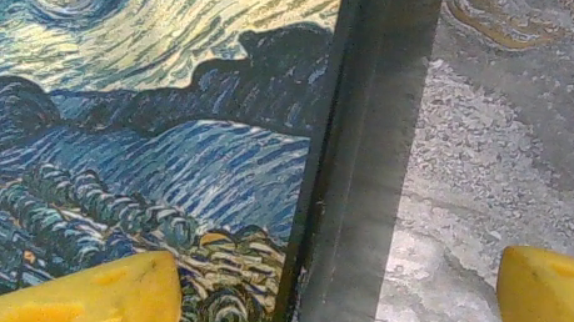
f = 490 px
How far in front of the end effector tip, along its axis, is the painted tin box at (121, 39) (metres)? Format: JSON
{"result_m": 0.032}
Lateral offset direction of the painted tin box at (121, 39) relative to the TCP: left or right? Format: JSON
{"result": "left"}
